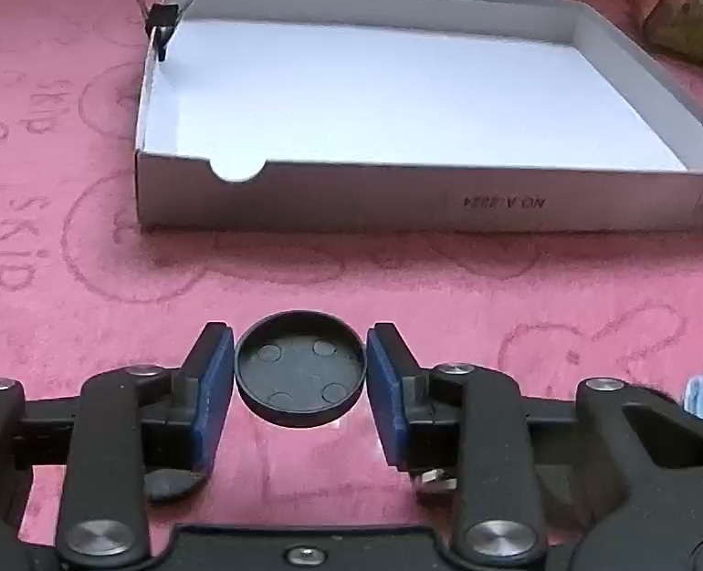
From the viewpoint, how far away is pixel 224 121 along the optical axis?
1.061 feet

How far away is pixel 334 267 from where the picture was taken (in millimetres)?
264

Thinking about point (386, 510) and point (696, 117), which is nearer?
point (386, 510)

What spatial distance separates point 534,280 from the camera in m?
0.28

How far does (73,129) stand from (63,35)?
0.396 ft

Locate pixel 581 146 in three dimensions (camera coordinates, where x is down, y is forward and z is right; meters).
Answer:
(-0.075, 0.365, 0.131)

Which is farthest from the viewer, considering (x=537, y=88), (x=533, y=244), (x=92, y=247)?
(x=537, y=88)

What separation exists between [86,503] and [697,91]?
0.52 m

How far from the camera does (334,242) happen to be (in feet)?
0.90

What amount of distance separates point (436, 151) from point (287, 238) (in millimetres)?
108

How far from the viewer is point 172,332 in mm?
228

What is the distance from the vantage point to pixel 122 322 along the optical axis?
0.23 m

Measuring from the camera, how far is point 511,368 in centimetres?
24.0

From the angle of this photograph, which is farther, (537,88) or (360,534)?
(537,88)

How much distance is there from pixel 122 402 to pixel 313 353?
7.0 cm

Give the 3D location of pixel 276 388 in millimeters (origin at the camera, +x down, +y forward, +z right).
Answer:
(23, 152, -17)

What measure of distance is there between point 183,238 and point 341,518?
12.9cm

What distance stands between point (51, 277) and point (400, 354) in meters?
0.16

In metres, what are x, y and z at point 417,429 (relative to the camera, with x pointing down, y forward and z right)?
(0.023, 0.106, 0.010)

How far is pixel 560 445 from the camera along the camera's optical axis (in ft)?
0.34

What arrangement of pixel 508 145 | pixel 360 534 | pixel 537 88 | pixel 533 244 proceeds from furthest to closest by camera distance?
pixel 537 88 > pixel 508 145 > pixel 533 244 > pixel 360 534

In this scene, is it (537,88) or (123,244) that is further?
(537,88)

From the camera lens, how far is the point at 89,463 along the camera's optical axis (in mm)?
76
